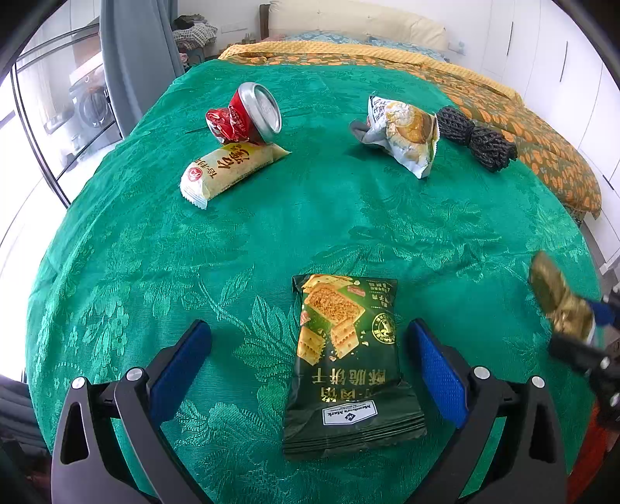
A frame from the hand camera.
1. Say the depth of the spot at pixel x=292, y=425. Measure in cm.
~7.5 centimeters
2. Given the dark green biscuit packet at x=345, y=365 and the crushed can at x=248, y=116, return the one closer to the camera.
the dark green biscuit packet
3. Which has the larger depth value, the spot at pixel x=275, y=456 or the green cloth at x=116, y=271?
the green cloth at x=116, y=271
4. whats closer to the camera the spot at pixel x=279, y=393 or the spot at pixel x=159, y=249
the spot at pixel x=279, y=393
